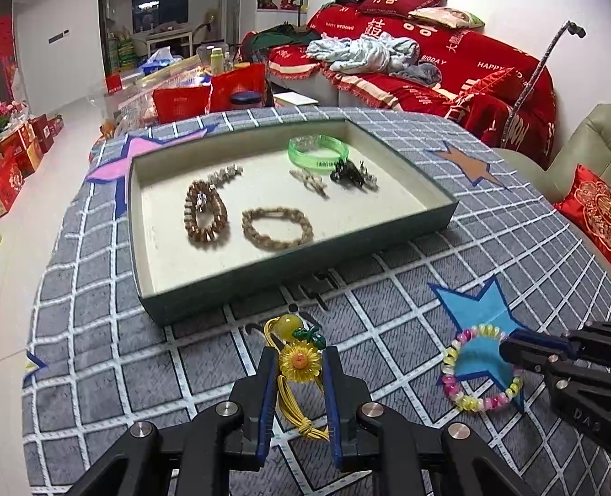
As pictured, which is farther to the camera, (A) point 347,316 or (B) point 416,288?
(B) point 416,288

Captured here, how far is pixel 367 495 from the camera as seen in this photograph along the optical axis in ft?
0.358

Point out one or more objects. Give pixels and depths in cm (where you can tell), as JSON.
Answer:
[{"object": "red cushion", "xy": [605, 226]}, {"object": "grey grid cloth", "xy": [390, 336], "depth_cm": 18.5}, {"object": "yellow sunflower hair tie", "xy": [298, 364]}, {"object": "red-covered sofa", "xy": [496, 56]}, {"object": "green bangle", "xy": [319, 153]}, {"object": "shallow green tray", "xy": [298, 268], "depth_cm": 20.0}]

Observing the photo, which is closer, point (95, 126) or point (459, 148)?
point (459, 148)

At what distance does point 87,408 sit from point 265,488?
12.7cm

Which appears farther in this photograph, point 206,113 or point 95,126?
point 95,126

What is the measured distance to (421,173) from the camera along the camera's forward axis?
11.58 inches

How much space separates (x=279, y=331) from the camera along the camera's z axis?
12.7 cm

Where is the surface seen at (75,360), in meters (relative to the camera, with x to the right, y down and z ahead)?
(-0.167, 0.075, 0.141)

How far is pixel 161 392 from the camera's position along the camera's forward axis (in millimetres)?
140

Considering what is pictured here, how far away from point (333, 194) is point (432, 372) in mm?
194

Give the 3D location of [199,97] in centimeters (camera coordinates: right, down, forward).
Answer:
(-27.6, -41.0, 63.7)

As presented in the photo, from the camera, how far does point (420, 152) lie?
417mm

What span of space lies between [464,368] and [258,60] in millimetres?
1033

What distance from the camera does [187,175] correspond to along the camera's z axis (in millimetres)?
298

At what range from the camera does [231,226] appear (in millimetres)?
242

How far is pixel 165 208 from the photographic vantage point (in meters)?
0.257

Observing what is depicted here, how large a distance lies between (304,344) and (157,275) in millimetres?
144
